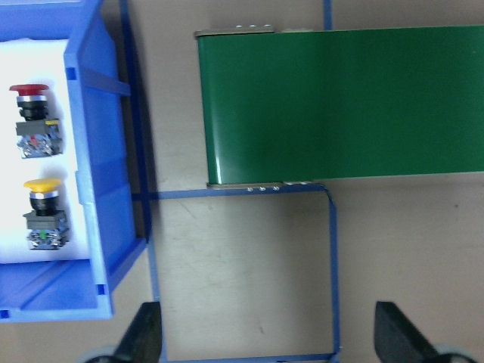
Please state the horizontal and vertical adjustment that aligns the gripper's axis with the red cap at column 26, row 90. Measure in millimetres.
left: 243 millimetres and up: 130 millimetres

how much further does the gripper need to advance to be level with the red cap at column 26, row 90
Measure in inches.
8.7 inches

